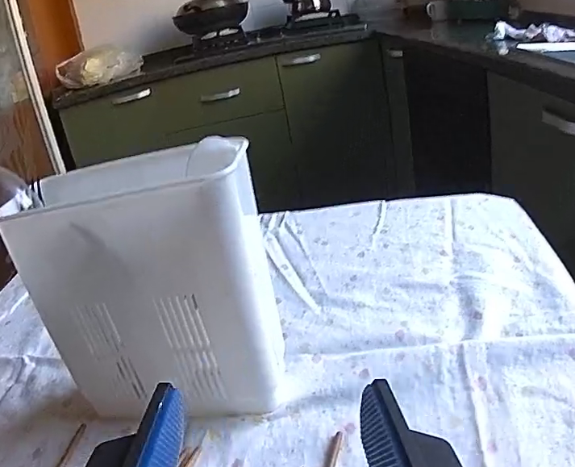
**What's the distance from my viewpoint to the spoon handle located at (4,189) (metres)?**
Approximately 0.261 m

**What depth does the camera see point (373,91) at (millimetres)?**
Approximately 1872 mm

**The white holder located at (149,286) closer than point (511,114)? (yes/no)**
Yes

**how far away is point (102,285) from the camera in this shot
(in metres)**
Approximately 0.253 m

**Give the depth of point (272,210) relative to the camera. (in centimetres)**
Approximately 207.4 cm

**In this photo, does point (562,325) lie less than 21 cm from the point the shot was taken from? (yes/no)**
No

